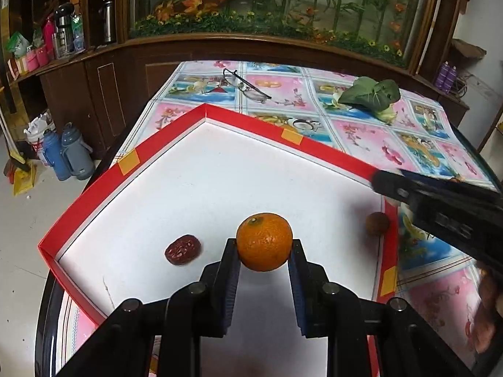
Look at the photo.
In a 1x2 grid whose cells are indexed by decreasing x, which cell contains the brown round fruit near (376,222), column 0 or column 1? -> Column 0
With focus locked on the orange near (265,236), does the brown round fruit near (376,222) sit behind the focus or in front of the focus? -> Behind the focus
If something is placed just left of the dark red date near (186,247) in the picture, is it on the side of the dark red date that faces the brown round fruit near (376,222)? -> No
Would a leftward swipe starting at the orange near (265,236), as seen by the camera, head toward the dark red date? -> Yes
